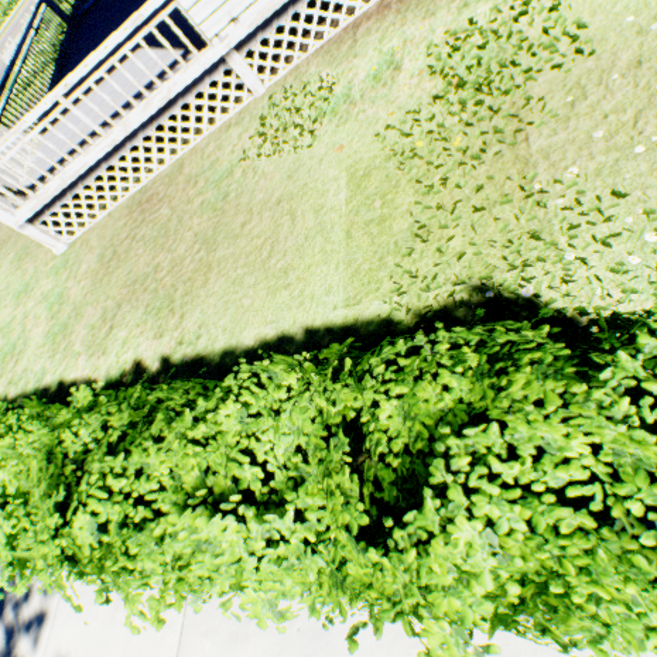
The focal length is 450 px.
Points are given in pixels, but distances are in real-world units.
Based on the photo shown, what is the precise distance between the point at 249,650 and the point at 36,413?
98.5 inches

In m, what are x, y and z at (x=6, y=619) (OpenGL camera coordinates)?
(-3.50, -3.12, -5.14)

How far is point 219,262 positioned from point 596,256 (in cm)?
432

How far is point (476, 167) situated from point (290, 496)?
3728 millimetres

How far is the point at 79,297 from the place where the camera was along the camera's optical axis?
7.59 m

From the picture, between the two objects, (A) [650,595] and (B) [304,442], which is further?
(B) [304,442]

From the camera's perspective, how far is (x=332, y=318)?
4.61m

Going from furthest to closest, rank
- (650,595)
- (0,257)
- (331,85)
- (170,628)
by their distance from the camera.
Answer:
1. (0,257)
2. (331,85)
3. (170,628)
4. (650,595)

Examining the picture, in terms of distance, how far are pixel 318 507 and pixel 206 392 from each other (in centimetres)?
115

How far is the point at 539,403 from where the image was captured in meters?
2.31

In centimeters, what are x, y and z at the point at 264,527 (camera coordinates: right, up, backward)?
(-28, -84, -202)

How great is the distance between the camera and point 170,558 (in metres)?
2.28

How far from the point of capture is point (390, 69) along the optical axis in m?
5.78

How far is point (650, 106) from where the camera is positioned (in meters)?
3.76

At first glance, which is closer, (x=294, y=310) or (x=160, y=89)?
(x=294, y=310)

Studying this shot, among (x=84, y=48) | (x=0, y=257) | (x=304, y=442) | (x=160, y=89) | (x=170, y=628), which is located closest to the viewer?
(x=304, y=442)

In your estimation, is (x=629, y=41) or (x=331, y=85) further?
(x=331, y=85)

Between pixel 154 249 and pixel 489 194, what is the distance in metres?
5.08

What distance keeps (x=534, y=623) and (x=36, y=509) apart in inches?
116

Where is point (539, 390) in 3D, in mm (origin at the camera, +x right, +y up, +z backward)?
(757, -215, -1684)

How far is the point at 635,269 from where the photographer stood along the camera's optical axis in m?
3.36

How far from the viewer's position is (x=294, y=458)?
7.22ft

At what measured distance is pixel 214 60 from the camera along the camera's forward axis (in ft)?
21.5
